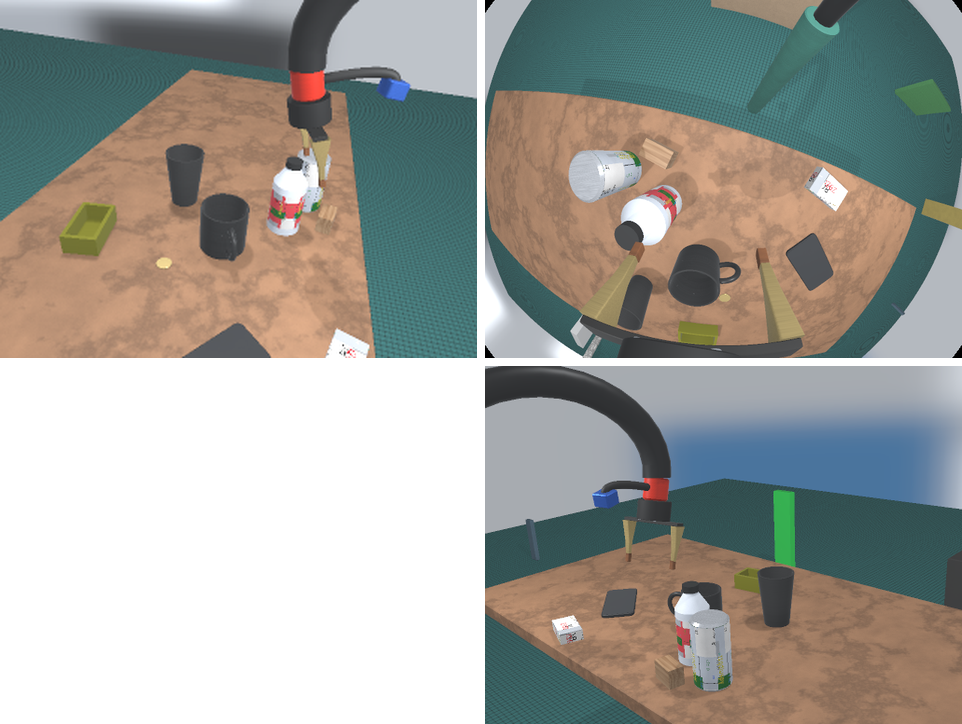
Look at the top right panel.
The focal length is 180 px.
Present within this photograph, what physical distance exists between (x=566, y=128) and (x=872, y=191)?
0.705m

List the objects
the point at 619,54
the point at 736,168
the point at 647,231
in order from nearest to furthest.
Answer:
1. the point at 647,231
2. the point at 736,168
3. the point at 619,54

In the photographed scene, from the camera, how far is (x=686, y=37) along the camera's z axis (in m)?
1.014

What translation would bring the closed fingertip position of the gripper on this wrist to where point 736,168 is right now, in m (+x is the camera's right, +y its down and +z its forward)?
(0.042, -0.075, 0.168)

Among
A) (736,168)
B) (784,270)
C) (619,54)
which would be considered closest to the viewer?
(736,168)

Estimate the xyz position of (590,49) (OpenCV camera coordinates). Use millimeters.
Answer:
(-1172, -1140, 978)

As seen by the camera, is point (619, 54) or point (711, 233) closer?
point (711, 233)

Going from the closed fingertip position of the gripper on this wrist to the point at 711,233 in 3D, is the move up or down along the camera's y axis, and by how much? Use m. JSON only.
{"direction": "down", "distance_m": 0.042}

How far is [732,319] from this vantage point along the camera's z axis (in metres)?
0.351

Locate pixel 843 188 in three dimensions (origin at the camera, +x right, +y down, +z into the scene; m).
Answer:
(0.224, 0.017, 0.287)

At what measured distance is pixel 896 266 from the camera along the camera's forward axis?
1.365m

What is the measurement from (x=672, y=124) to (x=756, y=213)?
212 millimetres

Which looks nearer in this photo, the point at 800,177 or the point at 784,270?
the point at 800,177

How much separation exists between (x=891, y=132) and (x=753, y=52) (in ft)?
4.695

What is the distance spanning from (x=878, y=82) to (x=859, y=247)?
1.717m

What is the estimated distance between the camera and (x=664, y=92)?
3.516ft

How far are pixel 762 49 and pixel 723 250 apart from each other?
1.315 m

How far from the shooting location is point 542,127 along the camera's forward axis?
0.903 feet

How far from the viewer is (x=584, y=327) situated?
1190mm

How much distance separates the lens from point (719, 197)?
0.307 meters

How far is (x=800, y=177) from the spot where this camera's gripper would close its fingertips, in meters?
0.242

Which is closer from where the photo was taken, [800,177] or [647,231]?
[647,231]

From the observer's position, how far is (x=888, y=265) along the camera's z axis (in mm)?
352

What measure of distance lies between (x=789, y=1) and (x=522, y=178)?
5.280 feet

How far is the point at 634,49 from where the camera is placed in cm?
101.0

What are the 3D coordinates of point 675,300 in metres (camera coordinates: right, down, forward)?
(-0.108, 0.278, 0.338)

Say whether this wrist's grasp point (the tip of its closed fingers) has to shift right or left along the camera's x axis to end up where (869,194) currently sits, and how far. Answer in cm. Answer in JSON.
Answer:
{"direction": "right", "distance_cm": 35.0}
